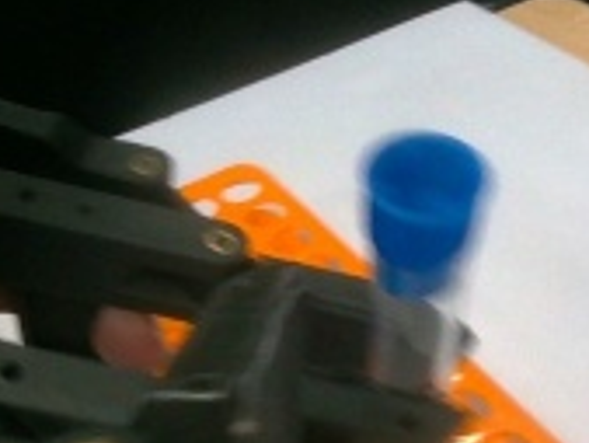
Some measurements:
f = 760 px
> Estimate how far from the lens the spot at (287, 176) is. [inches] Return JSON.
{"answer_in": 17.5}
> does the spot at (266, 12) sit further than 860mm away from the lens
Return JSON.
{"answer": true}
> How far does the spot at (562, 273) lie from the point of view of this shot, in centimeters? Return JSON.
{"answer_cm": 35.6}
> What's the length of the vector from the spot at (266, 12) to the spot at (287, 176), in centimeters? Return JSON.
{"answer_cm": 73.7}
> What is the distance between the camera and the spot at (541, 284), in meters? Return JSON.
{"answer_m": 0.353}
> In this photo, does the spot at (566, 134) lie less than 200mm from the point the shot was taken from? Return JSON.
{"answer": false}
